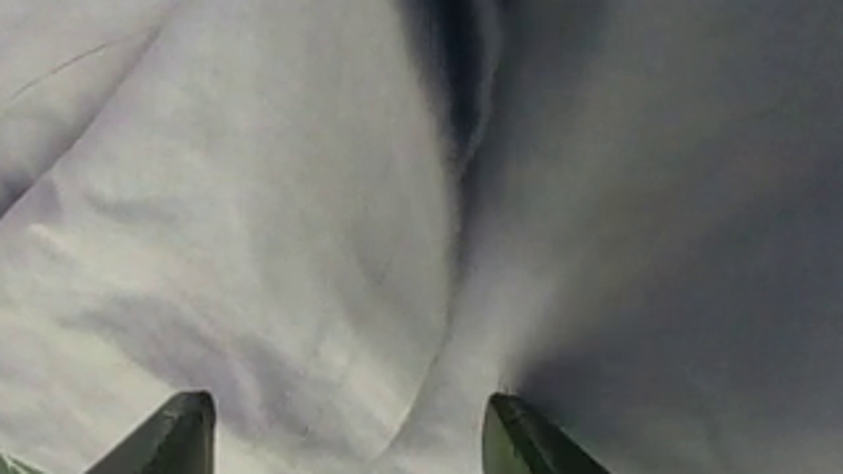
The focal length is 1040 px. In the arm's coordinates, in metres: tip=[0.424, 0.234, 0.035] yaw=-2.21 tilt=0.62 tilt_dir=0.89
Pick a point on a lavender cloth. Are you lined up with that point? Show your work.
Lavender cloth: pixel (164, 30)
Going straight down, the gripper lands at: (391, 358)
Error right in the image ≈ -0.039 m
Error up in the image ≈ 0.042 m
Image right, in the arm's axes = (cos(yaw), sin(yaw)) = (cos(-2.21), sin(-2.21)) = (-0.597, -0.803)
Image up, in the arm's axes = (-sin(yaw), cos(yaw)) = (0.803, -0.597)
Move = error right × image right + error up × image up = -0.039 × (-0.597, -0.803) + 0.042 × (0.803, -0.597) = (0.057, 0.006) m
Target = tip + move = (0.424, 0.234) + (0.057, 0.006) = (0.481, 0.240) m
Distance to move = √(0.057² + 0.006²) = 0.057 m
Lined up (within 0.02 m)? 0.057 ≥ 0.02, so no
